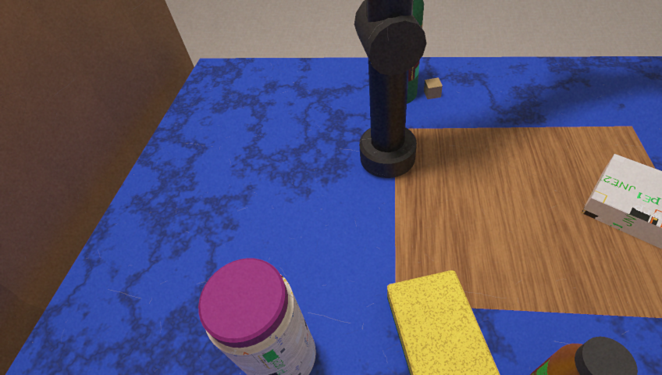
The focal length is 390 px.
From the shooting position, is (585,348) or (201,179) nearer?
(585,348)

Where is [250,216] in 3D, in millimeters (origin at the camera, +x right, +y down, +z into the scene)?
(-100, 36, 485)

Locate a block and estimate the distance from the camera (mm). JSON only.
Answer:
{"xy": [432, 88], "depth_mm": 572}

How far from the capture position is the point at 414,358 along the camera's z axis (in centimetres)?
33.7

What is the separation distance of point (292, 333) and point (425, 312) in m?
0.139

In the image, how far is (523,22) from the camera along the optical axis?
2.163 m

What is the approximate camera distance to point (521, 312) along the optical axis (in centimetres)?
37.8

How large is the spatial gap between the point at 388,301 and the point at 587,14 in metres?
2.452

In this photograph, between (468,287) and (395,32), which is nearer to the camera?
(395,32)

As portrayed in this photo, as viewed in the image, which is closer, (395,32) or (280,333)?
(280,333)

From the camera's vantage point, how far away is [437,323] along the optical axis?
13.92 inches

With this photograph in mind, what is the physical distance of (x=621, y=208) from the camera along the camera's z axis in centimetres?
40.4

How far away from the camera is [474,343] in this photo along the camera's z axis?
34.0cm

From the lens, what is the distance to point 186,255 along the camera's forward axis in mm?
459

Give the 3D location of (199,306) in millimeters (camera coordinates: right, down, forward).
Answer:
(-90, 81, 266)

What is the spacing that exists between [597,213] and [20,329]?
651 millimetres

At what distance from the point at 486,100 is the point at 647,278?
29.8 cm

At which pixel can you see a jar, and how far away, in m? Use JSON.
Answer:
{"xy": [256, 319], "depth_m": 0.255}

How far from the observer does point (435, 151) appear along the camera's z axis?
519mm
